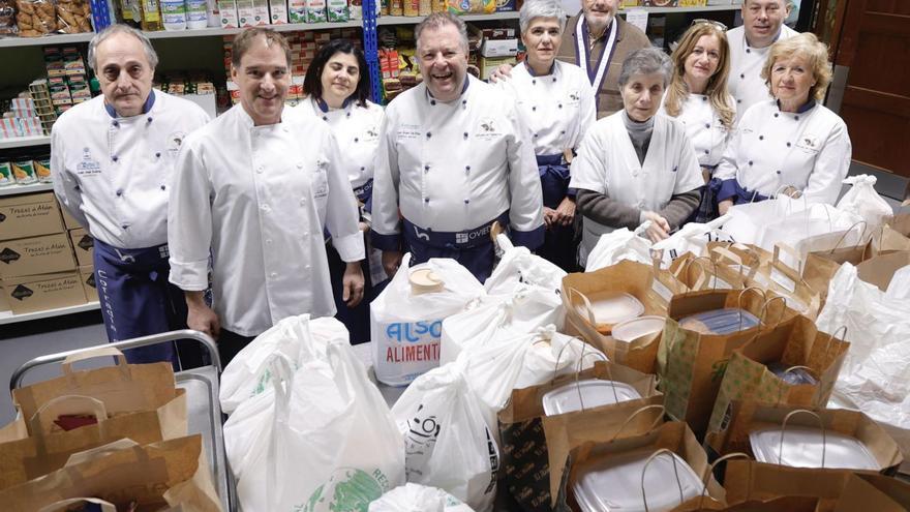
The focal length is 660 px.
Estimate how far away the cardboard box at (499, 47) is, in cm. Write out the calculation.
Endpoints: (481, 49), (518, 48)
Real span ≈ 21.2 cm
Span in the image = √((518 − 481)² + (49 − 48)²) = 37 px
Distance = focal length × real span / span in the image = 660 × 21.2 / 37 = 378.2 cm
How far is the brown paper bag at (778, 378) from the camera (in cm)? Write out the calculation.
Endpoints: (708, 435), (848, 343)
Real span ≈ 32.3 cm
Span in the image = √((848 − 708)² + (435 − 343)²) = 168 px
Distance = focal length × real span / span in the image = 660 × 32.3 / 168 = 126.9 cm
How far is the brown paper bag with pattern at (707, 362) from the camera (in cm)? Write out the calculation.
Endpoints: (763, 290), (668, 416)
Real span ≈ 31.5 cm
Span in the image = √((763 − 668)² + (416 − 290)²) = 158 px
Distance = focal length × real span / span in the image = 660 × 31.5 / 158 = 131.6 cm
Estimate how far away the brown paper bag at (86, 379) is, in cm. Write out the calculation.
Endpoints: (10, 396), (172, 369)
Real span ≈ 32.1 cm
Span in the image = √((172 − 10)² + (396 − 369)²) = 164 px
Distance = focal length × real span / span in the image = 660 × 32.1 / 164 = 129.2 cm
